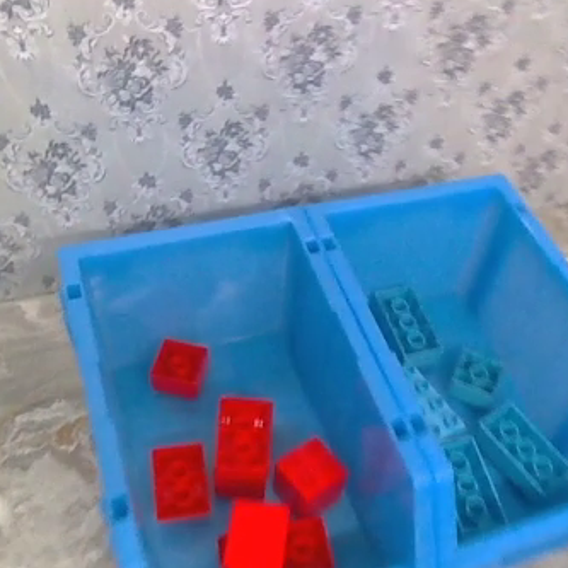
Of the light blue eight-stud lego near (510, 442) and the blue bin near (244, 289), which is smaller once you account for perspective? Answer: the light blue eight-stud lego
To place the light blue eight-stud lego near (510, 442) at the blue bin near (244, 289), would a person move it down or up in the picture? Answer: up
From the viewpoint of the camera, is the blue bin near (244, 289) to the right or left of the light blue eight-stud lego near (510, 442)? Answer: left
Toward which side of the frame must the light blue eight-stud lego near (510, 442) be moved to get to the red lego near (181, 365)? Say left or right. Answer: left
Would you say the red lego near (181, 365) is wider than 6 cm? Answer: no
